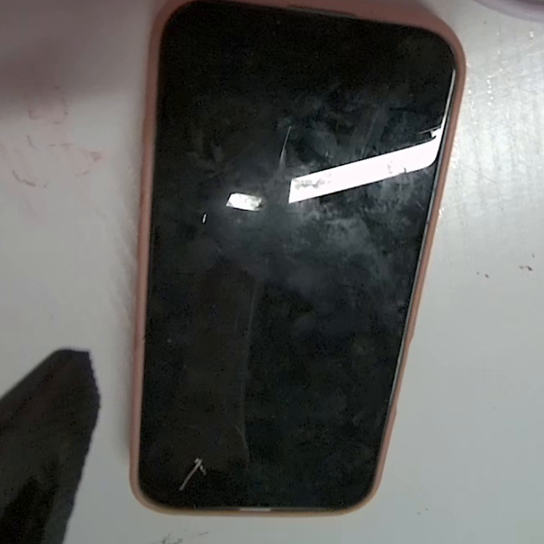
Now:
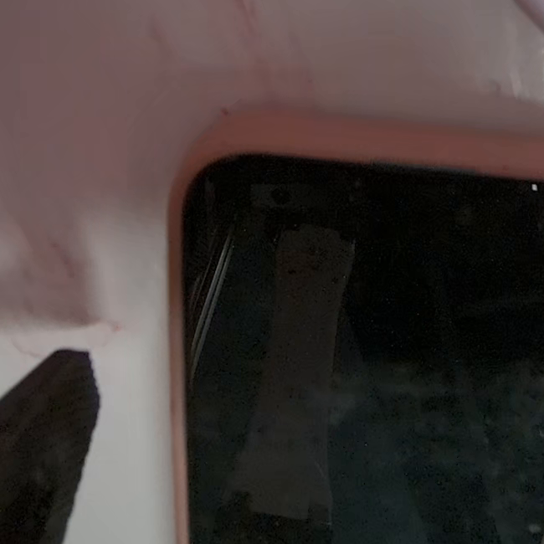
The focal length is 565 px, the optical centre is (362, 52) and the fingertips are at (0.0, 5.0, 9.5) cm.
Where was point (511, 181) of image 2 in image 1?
[378, 23]
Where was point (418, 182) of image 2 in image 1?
[317, 22]
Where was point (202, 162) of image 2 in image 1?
[175, 5]
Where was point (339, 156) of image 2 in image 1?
[266, 4]
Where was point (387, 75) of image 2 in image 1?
out of view
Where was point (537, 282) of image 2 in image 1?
[393, 98]
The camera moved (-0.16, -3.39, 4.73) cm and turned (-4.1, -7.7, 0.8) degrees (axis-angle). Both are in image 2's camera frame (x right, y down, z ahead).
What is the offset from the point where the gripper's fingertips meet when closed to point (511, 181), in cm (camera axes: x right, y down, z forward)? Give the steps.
Match in image 1: (378, 23)
Lens distortion: small
Without the rotation = (378, 23) rotated by (4.1, 7.7, -0.8) degrees = (454, -19)
Parallax in y = -19 - 181 = -200 px
Pixels from centre = -19 - 52 = -71 px
Depth = (focal length · move down - pixels from centre · move ahead) / parallax = (565 · (-3.39) - (-71) · 4.73) / (-200) = (-1915.35 - (-335.83)) / (-200) = -1579.52 / (-200) = 7.9 cm
Right of the camera = (x - centre x) · depth / focal length = (511 - 362) · 7.9 / 565 = 2.1 cm
Down from the camera = (y - centre y) · depth / focal length = (181 - 52) · 7.9 / 565 = 1.8 cm
From the fingertips = (right, down, depth) - fingertips = (2.1, 1.8, 7.9) - (0.0, 5.0, 9.5) = (2.1, -3.2, -1.6) cm
Between the fingers? no
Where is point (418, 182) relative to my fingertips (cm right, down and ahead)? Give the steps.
Match in image 1: (317, 22)
Lens distortion: small
Without the rotation = (317, 22) rotated by (4.1, 7.7, -0.8) degrees = (392, -19)
Parallax in y = -19 - 182 = -201 px
Pixels from centre = -19 - 52 = -71 px
Depth = (focal length · move down - pixels from centre · move ahead) / parallax = (565 · (-3.39) - (-71) · 4.73) / (-201) = (-1915.35 - (-335.83)) / (-201) = -1579.52 / (-201) = 7.9 cm
Right of the camera = (x - centre x) · depth / focal length = (418 - 362) · 7.9 / 565 = 0.8 cm
Down from the camera = (y - centre y) · depth / focal length = (182 - 52) · 7.9 / 565 = 1.8 cm
From the fingertips = (right, down, depth) - fingertips = (0.8, 1.8, 7.9) - (0.0, 5.0, 9.5) = (0.8, -3.2, -1.6) cm
Between the fingers? no
